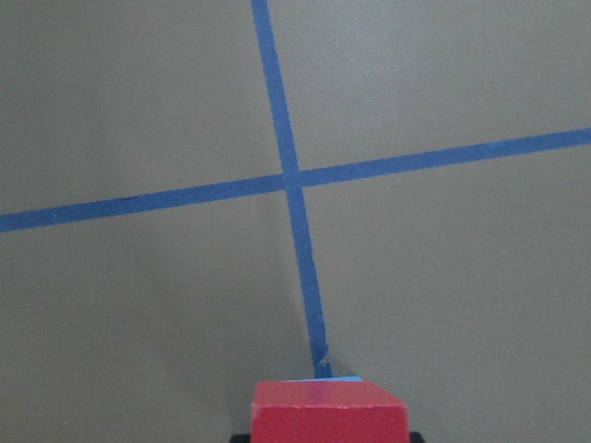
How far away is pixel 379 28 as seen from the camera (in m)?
0.27

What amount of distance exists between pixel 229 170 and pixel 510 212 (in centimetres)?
16.9

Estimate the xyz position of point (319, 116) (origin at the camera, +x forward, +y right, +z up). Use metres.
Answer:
(0.259, 0.015, 0.065)

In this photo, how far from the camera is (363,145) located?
258mm

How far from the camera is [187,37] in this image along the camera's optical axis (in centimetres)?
26.4

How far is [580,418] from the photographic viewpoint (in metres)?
0.24

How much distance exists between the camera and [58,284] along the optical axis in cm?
23.9

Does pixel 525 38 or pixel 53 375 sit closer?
pixel 53 375

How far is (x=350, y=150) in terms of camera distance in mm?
257

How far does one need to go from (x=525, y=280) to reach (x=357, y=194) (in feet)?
0.36

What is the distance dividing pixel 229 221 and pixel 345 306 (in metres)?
0.08

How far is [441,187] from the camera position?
25.6 centimetres

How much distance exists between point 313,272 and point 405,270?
0.05m

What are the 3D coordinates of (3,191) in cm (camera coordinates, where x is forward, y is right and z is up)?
(24.6, -16.8, 1.8)

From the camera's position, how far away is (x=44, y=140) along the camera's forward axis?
0.823 feet

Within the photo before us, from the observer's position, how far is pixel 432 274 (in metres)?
0.25

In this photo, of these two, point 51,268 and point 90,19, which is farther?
point 90,19

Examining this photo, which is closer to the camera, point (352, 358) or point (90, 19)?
point (352, 358)

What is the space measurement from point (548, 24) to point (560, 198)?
4.52 inches

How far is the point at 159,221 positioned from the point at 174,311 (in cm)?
5.2

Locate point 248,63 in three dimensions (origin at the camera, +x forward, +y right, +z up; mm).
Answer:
(263, -29, 98)
